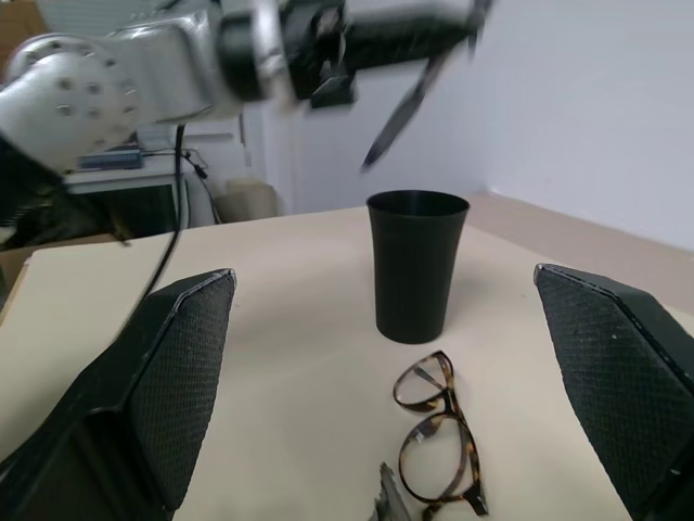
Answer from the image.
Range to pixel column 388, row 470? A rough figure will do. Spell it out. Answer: Twenty-one centimetres.
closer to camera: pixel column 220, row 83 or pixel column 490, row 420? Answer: Pixel column 220, row 83.
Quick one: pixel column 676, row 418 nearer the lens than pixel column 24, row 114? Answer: Yes.
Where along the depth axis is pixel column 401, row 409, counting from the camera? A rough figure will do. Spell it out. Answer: Twenty-nine centimetres.
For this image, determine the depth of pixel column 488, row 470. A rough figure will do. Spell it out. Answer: Twenty-four centimetres.
